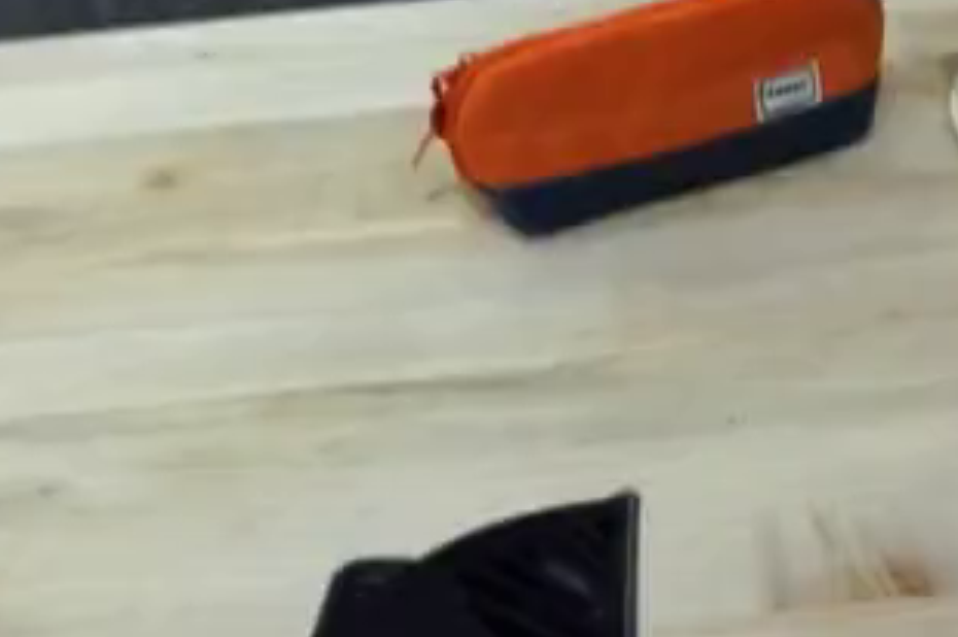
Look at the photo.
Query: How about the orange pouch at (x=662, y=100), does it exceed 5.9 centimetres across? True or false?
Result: True
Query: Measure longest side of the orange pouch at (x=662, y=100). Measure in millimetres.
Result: Roughly 229 millimetres
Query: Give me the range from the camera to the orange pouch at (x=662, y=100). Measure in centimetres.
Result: Roughly 56.1 centimetres
